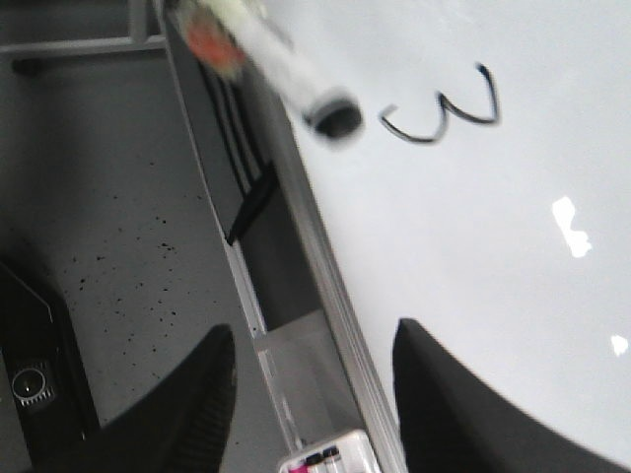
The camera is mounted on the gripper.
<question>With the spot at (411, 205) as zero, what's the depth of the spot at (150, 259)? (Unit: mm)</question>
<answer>I'd say 787 millimeters.</answer>
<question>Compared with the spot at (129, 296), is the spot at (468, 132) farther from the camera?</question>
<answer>no</answer>
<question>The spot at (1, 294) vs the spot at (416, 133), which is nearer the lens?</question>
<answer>The closer one is the spot at (416, 133).</answer>
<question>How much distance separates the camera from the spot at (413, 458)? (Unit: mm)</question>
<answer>100 millimeters, roughly.</answer>
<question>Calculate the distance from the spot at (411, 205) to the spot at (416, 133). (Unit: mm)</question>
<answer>Roughly 41 millimeters.</answer>
